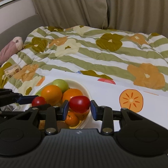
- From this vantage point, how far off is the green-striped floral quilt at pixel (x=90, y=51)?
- 76.5 centimeters
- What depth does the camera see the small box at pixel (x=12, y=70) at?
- 69.0 centimeters
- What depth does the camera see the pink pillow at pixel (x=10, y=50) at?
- 76.3 centimeters
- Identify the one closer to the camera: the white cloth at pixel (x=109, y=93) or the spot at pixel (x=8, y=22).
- the white cloth at pixel (x=109, y=93)
